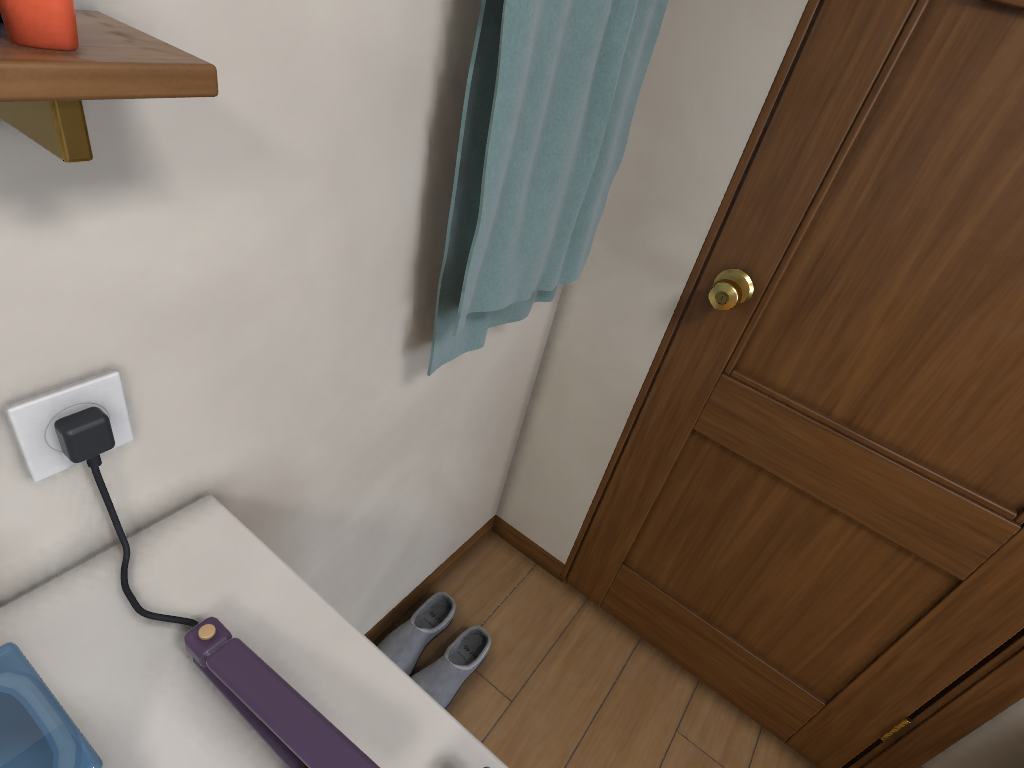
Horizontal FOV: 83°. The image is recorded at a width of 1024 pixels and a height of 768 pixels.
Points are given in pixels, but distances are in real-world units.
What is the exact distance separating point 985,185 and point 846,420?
417mm

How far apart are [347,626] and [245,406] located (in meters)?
0.274

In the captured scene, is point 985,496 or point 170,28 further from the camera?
point 985,496

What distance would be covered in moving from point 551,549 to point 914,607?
82.7 cm

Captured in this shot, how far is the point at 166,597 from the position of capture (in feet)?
1.909

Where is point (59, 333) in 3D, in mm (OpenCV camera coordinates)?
(-364, -41, 470)

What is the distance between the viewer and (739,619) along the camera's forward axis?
1345mm

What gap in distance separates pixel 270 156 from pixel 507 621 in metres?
1.286

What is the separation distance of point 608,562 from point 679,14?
1.195 m

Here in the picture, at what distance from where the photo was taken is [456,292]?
0.802 metres

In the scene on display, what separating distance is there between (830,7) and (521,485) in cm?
118.5

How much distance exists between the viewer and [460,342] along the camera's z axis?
2.913ft

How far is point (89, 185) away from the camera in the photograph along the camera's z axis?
1.427 ft

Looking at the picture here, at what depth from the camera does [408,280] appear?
808 millimetres

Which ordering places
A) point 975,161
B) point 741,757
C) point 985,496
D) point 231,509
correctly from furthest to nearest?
point 741,757, point 985,496, point 975,161, point 231,509

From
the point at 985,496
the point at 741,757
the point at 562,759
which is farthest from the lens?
the point at 741,757

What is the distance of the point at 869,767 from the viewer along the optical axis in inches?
50.04

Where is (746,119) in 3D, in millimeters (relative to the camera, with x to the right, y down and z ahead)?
(377, -425, 940)

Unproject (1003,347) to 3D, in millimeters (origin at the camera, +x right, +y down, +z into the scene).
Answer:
(736, -55, 875)

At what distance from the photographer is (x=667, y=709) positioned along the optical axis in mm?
1412

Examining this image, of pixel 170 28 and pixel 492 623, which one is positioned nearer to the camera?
pixel 170 28

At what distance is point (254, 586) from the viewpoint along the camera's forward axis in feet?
2.004

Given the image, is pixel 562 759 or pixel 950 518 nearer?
pixel 950 518
